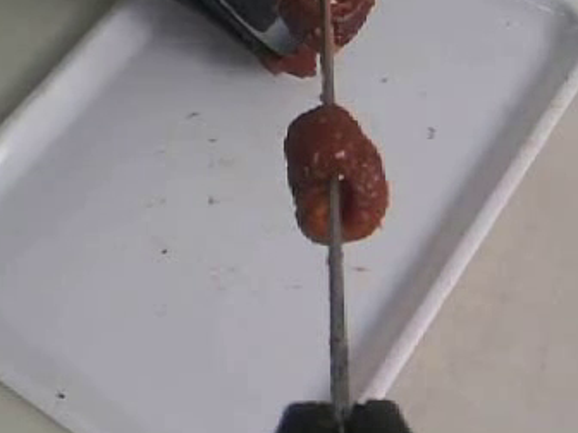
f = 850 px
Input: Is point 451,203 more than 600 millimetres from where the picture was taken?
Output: no
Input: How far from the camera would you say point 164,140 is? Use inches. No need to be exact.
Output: approx. 14 inches
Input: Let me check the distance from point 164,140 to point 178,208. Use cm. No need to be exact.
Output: approx. 3 centimetres
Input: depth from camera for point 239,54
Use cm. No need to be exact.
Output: approx. 37 centimetres
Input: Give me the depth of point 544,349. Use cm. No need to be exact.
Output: approx. 30 centimetres
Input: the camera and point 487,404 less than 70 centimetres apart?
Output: yes
